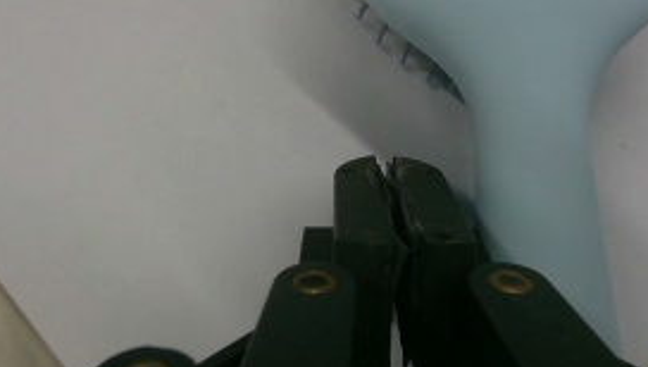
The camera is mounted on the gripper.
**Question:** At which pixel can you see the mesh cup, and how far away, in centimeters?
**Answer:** I can't spot any mesh cup.

